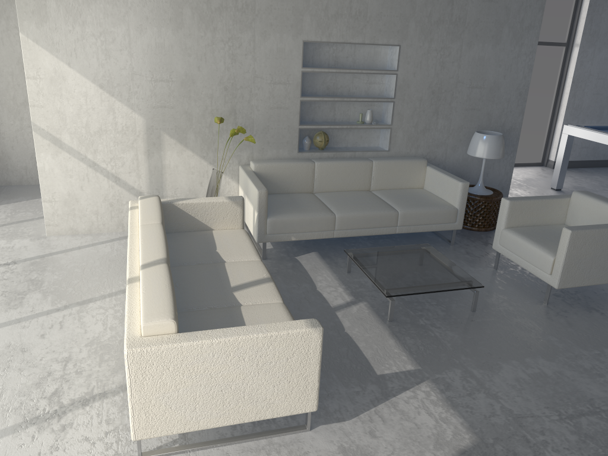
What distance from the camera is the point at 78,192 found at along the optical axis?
4461 mm

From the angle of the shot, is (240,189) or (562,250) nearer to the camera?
(562,250)

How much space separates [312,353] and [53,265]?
2.61m

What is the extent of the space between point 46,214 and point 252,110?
1.96 m

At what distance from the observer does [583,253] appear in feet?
11.8

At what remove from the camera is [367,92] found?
5.11 metres

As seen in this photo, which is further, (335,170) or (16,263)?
(335,170)

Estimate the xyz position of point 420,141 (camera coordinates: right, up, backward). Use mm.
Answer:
(1158, 858, -5227)

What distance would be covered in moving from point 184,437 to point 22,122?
179 inches

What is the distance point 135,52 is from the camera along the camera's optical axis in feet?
13.8

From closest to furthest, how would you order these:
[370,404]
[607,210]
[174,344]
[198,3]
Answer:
1. [174,344]
2. [370,404]
3. [607,210]
4. [198,3]

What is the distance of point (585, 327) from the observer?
11.5 feet

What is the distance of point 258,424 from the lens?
2.49 metres

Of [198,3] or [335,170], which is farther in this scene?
[335,170]

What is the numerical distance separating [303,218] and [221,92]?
4.36 feet

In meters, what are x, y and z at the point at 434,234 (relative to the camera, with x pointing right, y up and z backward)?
(1.24, -0.06, -5.00)

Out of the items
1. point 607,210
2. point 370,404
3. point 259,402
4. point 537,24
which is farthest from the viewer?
point 537,24

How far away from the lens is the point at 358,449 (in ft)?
7.80

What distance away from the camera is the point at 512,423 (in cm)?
259

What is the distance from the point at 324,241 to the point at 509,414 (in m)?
2.36

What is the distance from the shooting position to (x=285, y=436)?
2433 mm

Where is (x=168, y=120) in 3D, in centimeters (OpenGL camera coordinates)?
(-115, 91, -447)

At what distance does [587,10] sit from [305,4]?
4754mm
